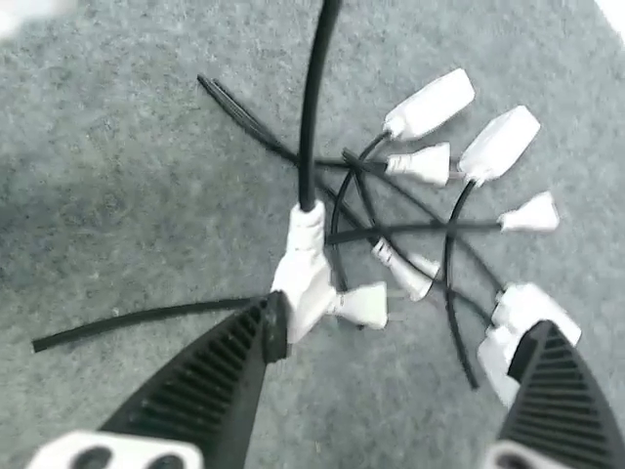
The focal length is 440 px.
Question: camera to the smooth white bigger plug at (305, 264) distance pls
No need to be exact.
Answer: 14 centimeters.

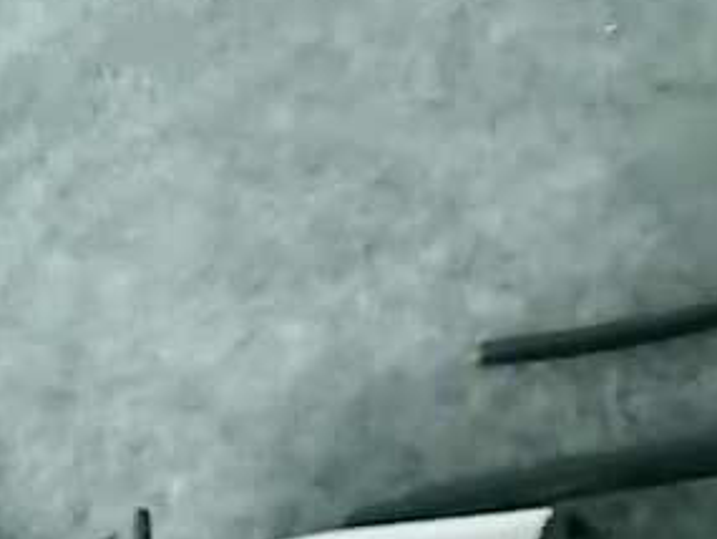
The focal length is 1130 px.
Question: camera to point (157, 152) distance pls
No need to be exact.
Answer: 20 centimeters.

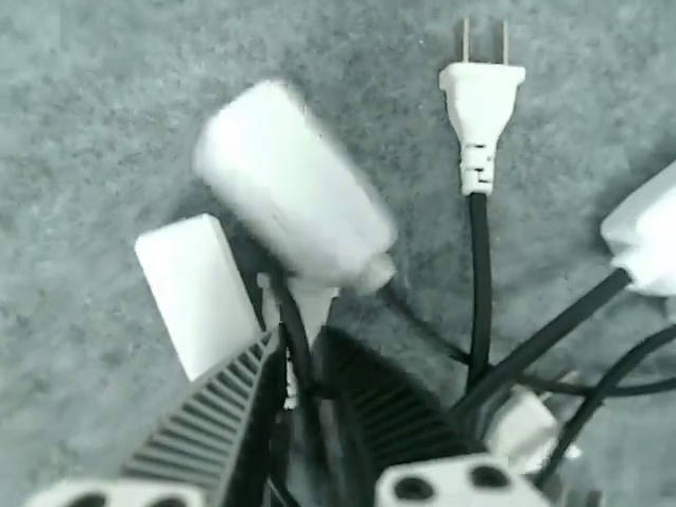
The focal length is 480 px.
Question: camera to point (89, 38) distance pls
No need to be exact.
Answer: 15 centimeters.

